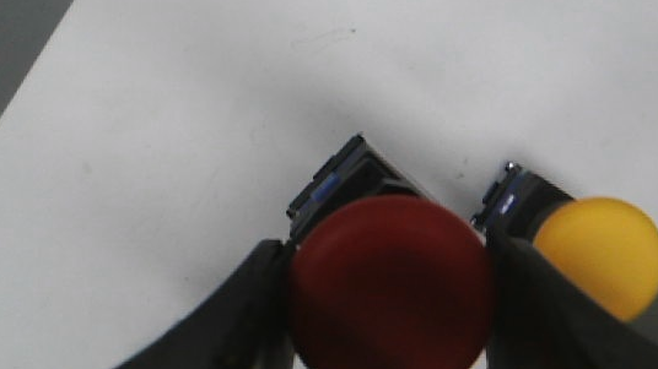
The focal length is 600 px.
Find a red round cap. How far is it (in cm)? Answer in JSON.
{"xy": [393, 294], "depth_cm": 10.8}
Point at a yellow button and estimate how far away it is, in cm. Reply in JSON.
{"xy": [600, 242], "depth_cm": 16.9}
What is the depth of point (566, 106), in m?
0.241
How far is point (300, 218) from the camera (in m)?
0.155
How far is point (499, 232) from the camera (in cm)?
12.6
